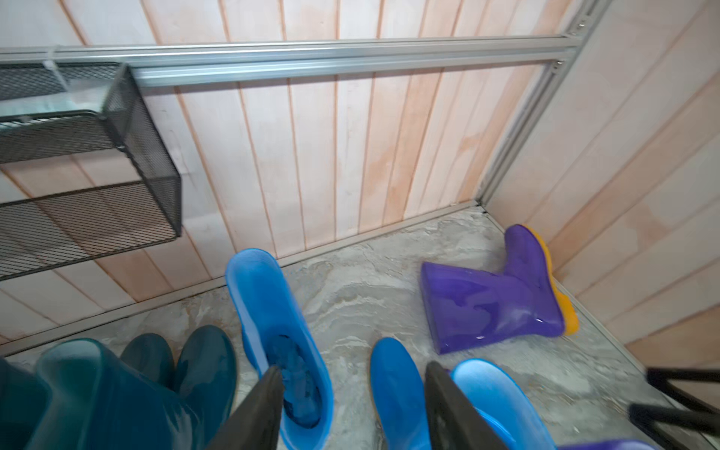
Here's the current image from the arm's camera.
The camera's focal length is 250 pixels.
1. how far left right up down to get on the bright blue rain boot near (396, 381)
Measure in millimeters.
64 mm to the right and 274 mm down
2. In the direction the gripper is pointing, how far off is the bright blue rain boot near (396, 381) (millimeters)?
180 mm
